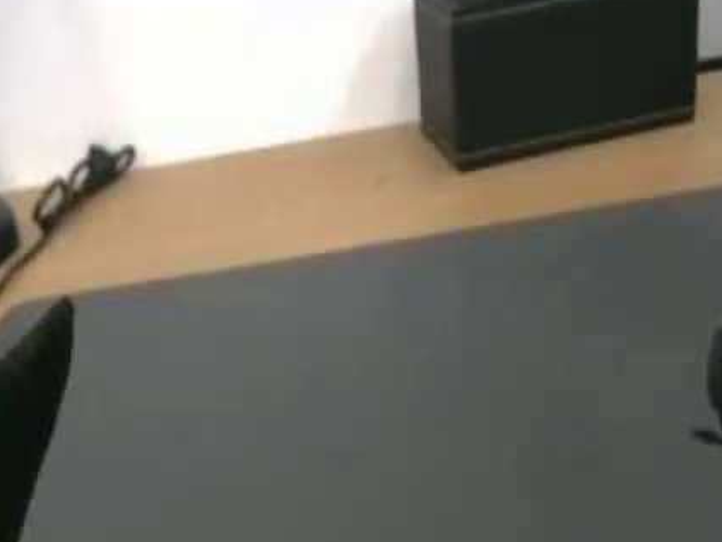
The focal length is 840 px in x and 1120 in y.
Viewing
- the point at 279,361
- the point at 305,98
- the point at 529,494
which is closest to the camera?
the point at 529,494

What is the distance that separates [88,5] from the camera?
0.78m

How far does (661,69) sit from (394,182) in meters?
0.22

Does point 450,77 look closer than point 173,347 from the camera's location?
No

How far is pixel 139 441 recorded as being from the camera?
1.347 feet

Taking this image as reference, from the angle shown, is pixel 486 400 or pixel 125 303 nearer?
pixel 486 400

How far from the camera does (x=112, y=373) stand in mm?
472

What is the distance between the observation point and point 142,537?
1.141 ft

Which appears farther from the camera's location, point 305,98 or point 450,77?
point 305,98

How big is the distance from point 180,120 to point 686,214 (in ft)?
1.57

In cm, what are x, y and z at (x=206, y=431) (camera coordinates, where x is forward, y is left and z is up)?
(40.9, 7.7, -6.0)

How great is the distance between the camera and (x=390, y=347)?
0.46 meters

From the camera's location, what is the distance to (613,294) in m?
0.47

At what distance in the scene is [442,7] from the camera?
0.66 meters

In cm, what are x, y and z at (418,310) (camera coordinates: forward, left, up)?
(49.0, -3.3, -1.8)

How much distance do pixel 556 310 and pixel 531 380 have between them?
0.210 feet

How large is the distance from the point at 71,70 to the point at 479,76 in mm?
399

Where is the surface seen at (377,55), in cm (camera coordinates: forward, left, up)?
(80.3, -1.5, 15.2)

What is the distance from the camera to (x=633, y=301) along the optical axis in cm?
45.9

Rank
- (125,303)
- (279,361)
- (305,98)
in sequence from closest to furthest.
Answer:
1. (279,361)
2. (125,303)
3. (305,98)

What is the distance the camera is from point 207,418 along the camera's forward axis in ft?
1.38

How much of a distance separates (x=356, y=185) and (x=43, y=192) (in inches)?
11.21

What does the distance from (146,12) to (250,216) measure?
0.718ft
